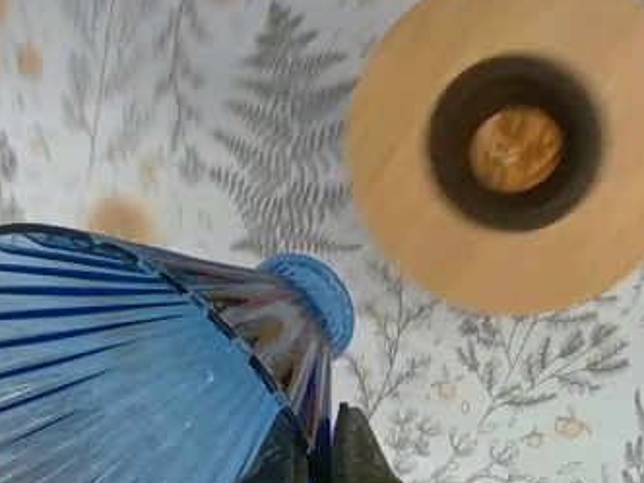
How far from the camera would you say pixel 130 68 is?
0.46 metres

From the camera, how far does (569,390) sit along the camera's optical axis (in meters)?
0.40

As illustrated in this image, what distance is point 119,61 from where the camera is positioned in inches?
18.22

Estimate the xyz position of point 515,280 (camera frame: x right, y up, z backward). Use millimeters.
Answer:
(68, -14, -267)

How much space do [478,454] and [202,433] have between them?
27.0 centimetres

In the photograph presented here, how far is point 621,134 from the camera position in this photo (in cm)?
25.7

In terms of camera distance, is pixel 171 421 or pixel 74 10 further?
pixel 74 10

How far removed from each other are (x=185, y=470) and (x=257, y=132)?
290 mm

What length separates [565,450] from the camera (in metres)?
0.40

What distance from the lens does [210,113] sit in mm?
448

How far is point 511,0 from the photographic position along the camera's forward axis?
26.6 centimetres

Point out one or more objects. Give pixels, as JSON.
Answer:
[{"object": "blue ribbed glass dripper", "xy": [121, 390]}]

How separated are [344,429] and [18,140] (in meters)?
0.42

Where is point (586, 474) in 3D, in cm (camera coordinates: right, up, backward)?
(14.3, -12.5, -39.5)

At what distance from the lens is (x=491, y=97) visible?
0.912ft

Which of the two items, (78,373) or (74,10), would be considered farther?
(74,10)

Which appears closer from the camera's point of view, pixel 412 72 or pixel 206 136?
pixel 412 72
